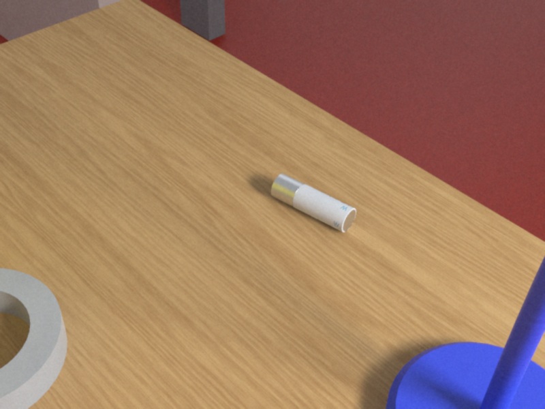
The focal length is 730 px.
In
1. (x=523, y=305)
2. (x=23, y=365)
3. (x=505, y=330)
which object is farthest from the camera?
(x=505, y=330)

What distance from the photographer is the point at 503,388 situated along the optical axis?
40.7 cm

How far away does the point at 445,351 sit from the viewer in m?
0.478

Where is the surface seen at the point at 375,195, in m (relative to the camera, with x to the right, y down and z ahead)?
(0.087, -0.007, 0.618)

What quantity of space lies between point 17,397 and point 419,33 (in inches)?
87.26

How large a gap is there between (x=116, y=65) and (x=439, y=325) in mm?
437

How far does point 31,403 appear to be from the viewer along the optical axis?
46.0 cm

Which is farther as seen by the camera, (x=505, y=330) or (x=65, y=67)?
(x=65, y=67)

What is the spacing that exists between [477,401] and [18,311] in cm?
31.1

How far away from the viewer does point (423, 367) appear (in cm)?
46.9

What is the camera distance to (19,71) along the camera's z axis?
74.8 cm

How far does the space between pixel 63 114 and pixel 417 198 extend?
339mm

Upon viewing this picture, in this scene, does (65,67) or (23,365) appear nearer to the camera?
(23,365)

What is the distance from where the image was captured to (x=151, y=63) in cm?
76.5

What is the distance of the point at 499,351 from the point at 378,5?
7.438ft

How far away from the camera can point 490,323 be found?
1.704 feet

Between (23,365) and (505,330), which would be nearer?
(23,365)

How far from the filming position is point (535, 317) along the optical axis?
0.359 metres

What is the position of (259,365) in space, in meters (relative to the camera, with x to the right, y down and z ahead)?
(-0.008, 0.107, 0.488)

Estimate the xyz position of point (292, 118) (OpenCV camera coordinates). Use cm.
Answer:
(1.9, -8.2, 69.9)

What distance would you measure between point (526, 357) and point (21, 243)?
0.379 meters

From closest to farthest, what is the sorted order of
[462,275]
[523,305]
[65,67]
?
[523,305] < [462,275] < [65,67]

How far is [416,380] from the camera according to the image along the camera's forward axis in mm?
461
